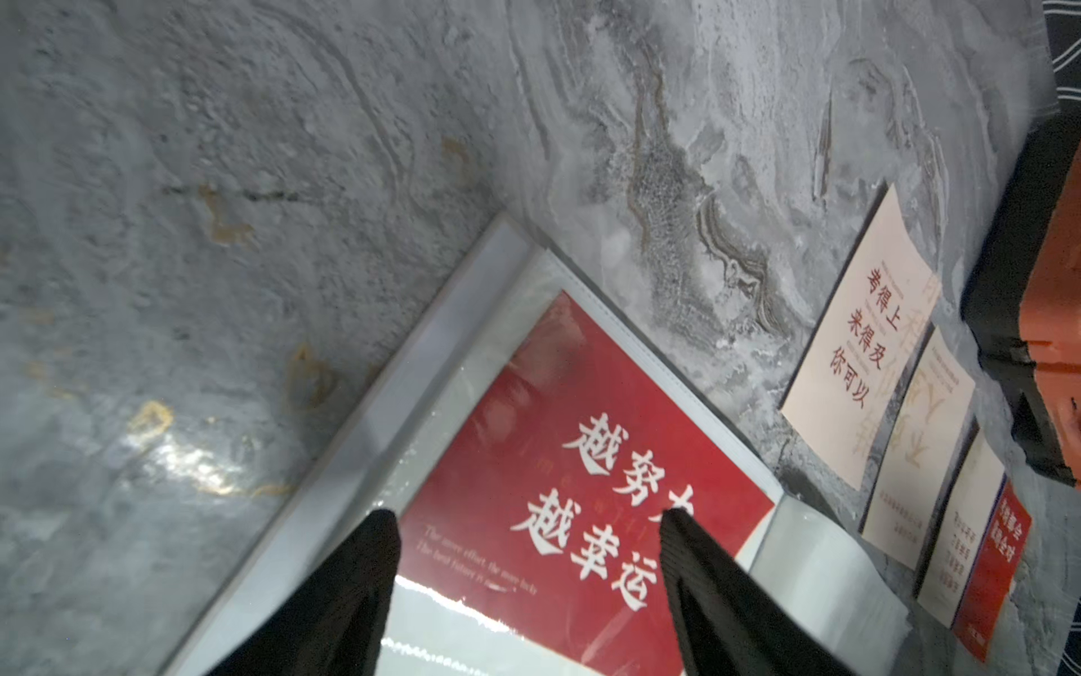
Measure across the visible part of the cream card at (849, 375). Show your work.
Real span ≈ 14.1 cm
Edge pixels: (817, 454), (908, 236)
Apparent span = √((908 − 817)² + (454 − 236)²) = 236 px
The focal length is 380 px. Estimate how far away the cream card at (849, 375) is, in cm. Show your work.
Distance from the camera = focal length × real span / apparent span = 380 × 14.1 / 236 = 22.7 cm
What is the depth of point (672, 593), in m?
0.090
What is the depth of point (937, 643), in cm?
31.1
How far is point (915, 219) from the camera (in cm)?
23.9
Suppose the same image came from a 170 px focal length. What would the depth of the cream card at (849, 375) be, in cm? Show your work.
Distance from the camera = focal length × real span / apparent span = 170 × 14.1 / 236 = 10.2 cm
